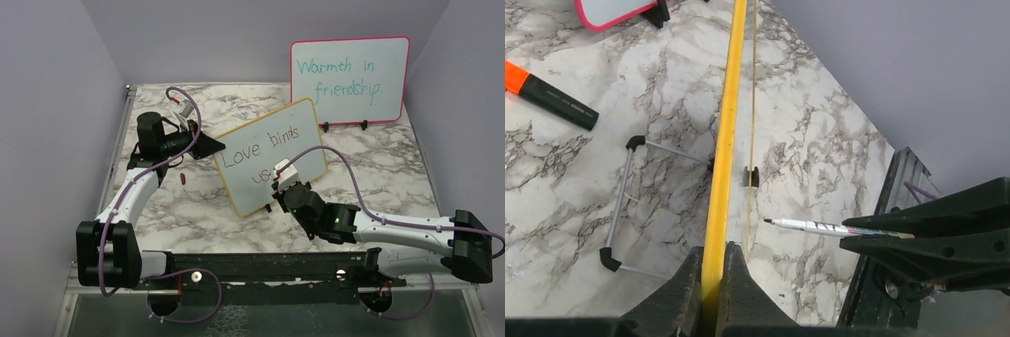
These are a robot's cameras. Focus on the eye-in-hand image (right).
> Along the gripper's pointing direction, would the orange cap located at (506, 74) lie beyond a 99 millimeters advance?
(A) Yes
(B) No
A
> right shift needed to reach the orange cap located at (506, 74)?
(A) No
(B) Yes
A
